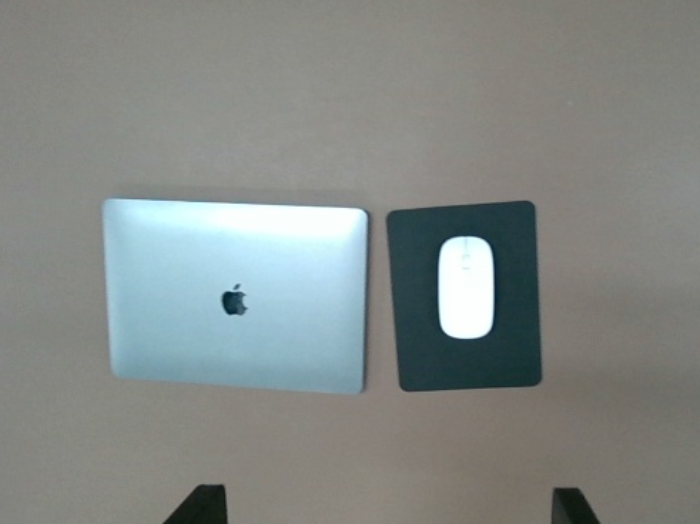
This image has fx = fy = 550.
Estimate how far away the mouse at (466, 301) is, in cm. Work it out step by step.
Physical size ≈ 11.4 cm
Endpoints: (466, 235), (466, 339)
Size in the image = 339 − 235 = 104 px
Depth = focal length × physical size ÷ size in the image = 550 × 11.4 ÷ 104 = 60.3 cm
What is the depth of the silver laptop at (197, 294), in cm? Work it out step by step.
Physical size ≈ 30.6 cm
Endpoints: (107, 291), (365, 301)
Size in the image = √((365 − 107)² + (301 − 291)²) = 258 px
Depth = focal length × physical size ÷ size in the image = 550 × 30.6 ÷ 258 = 65.2 cm
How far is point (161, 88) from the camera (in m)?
0.609
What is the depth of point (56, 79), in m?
0.615
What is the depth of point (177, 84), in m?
0.607
